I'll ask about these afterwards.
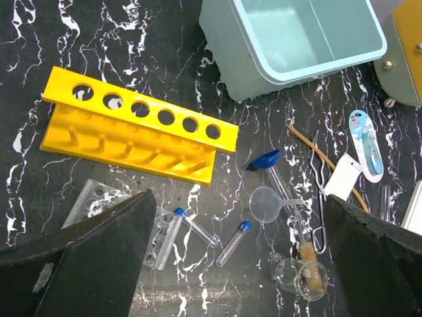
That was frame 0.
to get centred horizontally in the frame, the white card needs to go left.
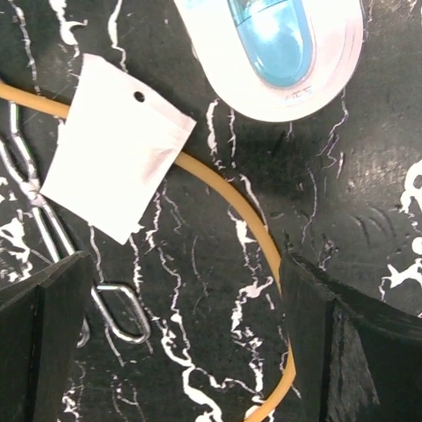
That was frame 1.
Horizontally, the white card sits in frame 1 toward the left.
